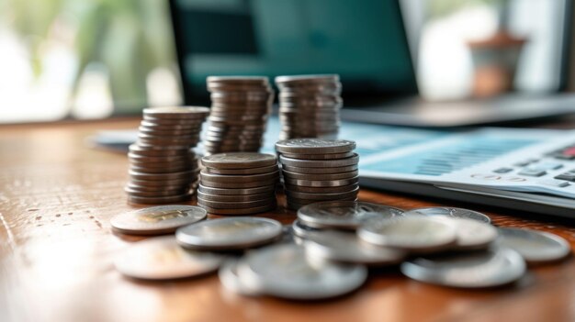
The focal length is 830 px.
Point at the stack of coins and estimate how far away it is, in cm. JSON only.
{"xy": [165, 155], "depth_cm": 24.1}
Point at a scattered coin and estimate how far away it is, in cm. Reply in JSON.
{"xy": [298, 274], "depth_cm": 17.2}
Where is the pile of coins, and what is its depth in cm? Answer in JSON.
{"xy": [332, 249], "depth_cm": 17.7}
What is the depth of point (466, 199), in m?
0.22
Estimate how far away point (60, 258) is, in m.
0.19
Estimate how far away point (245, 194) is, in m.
0.22
